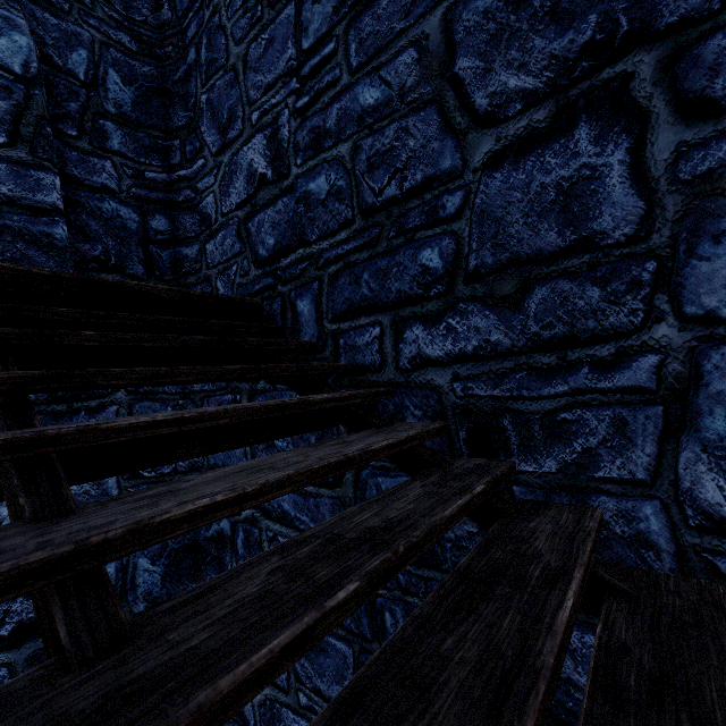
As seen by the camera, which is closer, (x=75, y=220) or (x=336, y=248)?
(x=336, y=248)

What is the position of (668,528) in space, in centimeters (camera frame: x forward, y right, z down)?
(156, 132, 71)

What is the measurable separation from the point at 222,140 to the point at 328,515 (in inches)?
147

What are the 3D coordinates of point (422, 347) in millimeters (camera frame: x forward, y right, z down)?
(2295, 377, -97)

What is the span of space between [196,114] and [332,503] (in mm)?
4305

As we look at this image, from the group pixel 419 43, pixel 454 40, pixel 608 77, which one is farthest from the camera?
pixel 419 43

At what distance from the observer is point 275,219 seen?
3.18 metres

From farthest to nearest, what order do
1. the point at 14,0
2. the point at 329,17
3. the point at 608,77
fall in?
the point at 14,0
the point at 329,17
the point at 608,77

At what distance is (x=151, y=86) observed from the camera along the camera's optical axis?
13.6 ft

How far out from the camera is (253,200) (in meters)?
3.37

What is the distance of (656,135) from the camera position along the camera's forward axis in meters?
1.57

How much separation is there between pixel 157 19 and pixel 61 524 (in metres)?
5.83

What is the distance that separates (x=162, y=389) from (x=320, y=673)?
3036 mm

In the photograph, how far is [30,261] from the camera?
119 inches

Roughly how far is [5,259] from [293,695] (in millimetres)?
4353

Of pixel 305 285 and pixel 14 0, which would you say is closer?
pixel 305 285

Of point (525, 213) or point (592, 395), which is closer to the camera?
point (592, 395)

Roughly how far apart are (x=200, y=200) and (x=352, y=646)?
175 inches

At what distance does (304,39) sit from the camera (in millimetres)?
2912

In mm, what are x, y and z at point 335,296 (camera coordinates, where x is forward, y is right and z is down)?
(2754, -211, -503)

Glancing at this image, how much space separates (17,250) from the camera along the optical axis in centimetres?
296

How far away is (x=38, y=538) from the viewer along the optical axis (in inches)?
29.3

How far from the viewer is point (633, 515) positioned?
1640mm
